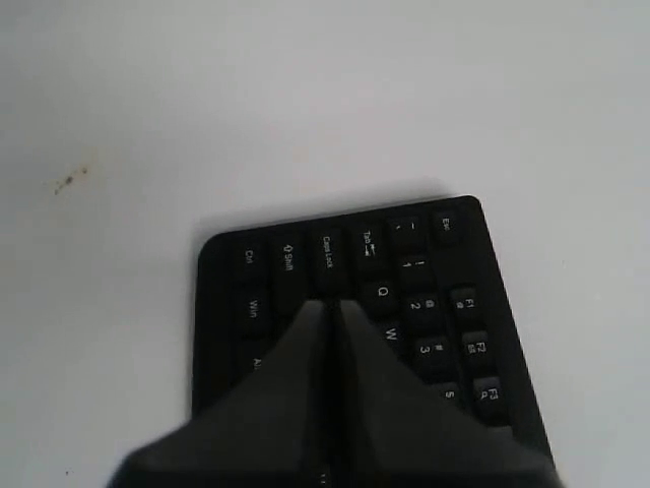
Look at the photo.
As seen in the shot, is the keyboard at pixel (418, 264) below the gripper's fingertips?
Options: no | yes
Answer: no
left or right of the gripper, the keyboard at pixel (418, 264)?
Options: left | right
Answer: right
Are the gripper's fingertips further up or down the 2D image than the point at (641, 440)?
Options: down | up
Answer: up
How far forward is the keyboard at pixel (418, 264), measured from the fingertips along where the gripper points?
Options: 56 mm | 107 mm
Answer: 107 mm
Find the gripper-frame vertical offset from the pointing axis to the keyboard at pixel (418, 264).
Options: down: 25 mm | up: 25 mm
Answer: down: 25 mm
